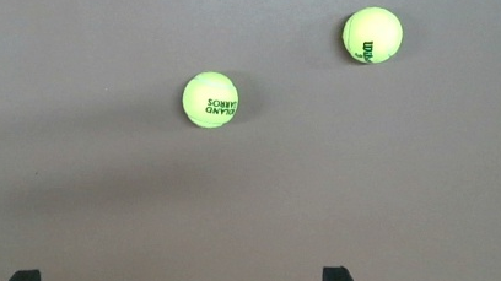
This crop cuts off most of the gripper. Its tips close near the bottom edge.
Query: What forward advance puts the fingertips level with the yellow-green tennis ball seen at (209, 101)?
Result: About 40.6 centimetres.
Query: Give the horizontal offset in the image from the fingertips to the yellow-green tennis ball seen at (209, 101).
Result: 0.9 centimetres to the right.
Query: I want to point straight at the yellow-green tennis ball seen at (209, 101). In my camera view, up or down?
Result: Up.
